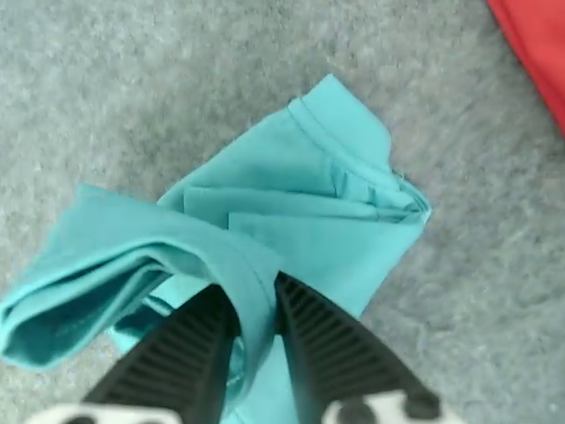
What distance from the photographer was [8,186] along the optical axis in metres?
0.21

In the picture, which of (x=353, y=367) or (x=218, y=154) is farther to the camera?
(x=218, y=154)

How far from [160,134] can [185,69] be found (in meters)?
0.03

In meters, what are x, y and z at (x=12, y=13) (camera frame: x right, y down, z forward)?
(-0.136, -0.100, 0.209)

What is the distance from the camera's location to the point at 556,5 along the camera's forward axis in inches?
7.28

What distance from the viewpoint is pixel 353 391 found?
0.271 ft

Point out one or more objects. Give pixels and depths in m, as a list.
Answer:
- teal shirt [303,219]: 0.175 m

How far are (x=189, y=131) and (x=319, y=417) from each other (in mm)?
158

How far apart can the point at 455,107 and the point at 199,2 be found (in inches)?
5.18

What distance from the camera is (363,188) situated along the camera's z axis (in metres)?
0.18

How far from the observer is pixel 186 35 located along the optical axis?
0.667ft

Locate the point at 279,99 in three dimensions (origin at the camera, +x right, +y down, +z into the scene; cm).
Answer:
(-0.1, -5.4, 20.2)

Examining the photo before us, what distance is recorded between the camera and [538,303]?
204mm

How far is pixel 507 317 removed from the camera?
0.20 metres

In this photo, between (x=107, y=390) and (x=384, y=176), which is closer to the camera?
(x=107, y=390)

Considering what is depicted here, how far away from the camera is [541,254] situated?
0.666ft

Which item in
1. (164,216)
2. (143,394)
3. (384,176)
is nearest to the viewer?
(143,394)

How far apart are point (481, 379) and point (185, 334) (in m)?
0.17
